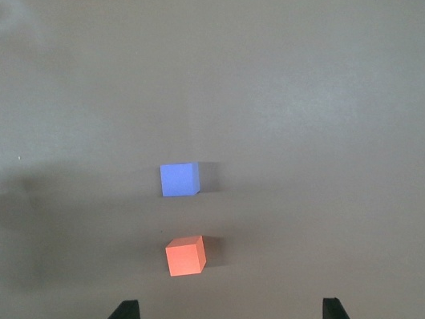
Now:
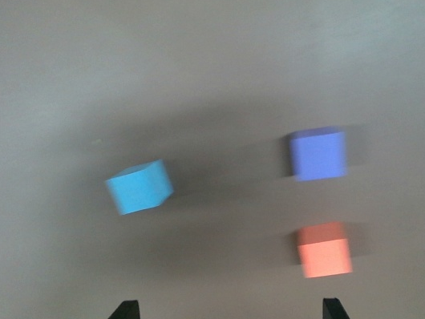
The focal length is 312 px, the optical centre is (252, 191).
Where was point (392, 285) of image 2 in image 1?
[250, 291]
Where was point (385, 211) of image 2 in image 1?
[241, 228]
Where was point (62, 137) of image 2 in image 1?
out of view
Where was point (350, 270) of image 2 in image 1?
[216, 276]
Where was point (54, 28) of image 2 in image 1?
[6, 70]
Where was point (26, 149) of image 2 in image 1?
out of view
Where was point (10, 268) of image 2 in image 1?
out of view
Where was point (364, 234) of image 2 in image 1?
[226, 245]
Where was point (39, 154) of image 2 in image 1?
out of view
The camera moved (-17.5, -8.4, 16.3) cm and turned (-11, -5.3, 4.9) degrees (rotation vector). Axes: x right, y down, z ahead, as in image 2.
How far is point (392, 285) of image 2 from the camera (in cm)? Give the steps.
Same point in image 1: (250, 291)
Lens distortion: small
Without the rotation = (250, 291) rotated by (11, 5.3, -4.9) degrees = (284, 227)
Shift in x = 284 − 392 = -108 px
Pixels from centre = 284 − 252 = 32 px
Depth = (focal length × move right − pixels from centre × move ahead) / shift = (312 × (-17.5) − 32 × 16.3) / (-108) = (-5460 − 521.6) / (-108) = -5981.6 / (-108) = 55.4 cm
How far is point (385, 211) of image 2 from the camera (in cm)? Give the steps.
Same point in image 1: (241, 228)
Lens distortion: small
Without the rotation = (241, 228) rotated by (11, 5.3, -4.9) degrees = (271, 167)
Shift in x = 271 − 385 = -114 px
Pixels from centre = 271 − 252 = 19 px
Depth = (focal length × move right − pixels from centre × move ahead) / shift = (312 × (-17.5) − 19 × 16.3) / (-114) = (-5460 − 309.7) / (-114) = -5769.7 / (-114) = 50.6 cm
